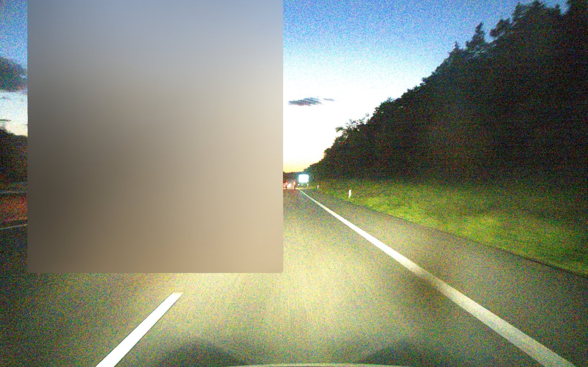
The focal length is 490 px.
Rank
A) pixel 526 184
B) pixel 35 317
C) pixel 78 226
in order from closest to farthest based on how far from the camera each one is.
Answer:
pixel 35 317 → pixel 78 226 → pixel 526 184

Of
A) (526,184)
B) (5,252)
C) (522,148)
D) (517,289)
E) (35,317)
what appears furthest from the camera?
(522,148)

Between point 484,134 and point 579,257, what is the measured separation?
28056mm

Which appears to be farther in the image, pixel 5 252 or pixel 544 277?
pixel 5 252

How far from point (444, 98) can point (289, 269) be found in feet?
212

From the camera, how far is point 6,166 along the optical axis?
62.3 m

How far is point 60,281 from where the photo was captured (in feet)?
24.2

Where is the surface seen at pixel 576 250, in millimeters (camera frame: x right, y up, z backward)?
(5820, -1390, -10364)

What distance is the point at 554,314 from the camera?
6.05 m

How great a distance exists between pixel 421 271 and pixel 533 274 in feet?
6.57

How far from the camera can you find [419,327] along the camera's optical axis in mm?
5372

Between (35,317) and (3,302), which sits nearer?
(35,317)

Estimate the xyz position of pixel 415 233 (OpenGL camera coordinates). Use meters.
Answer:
(3.81, -1.64, -16.13)

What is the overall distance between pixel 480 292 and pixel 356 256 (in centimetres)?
357

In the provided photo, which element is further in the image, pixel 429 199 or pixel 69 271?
pixel 429 199

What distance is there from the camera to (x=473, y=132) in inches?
1517

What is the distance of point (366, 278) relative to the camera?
815 centimetres

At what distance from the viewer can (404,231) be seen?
54.9 feet

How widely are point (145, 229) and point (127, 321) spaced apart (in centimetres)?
1056

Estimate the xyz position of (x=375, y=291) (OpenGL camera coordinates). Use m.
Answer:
(1.13, -1.54, -7.22)

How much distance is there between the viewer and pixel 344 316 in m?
5.75

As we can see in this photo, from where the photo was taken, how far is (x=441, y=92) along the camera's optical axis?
68799 millimetres

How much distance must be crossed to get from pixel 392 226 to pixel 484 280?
9998 millimetres
